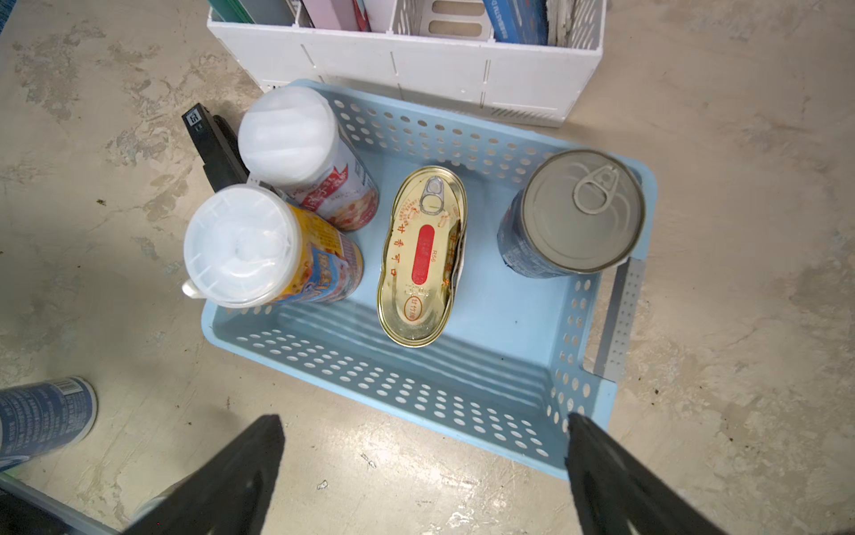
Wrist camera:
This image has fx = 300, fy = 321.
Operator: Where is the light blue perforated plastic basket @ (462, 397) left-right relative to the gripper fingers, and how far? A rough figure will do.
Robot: Right by 0.03 m.
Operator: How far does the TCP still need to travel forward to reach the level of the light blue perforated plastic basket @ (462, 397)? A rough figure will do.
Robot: 0.13 m.
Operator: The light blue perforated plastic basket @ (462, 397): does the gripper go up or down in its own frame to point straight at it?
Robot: Down.
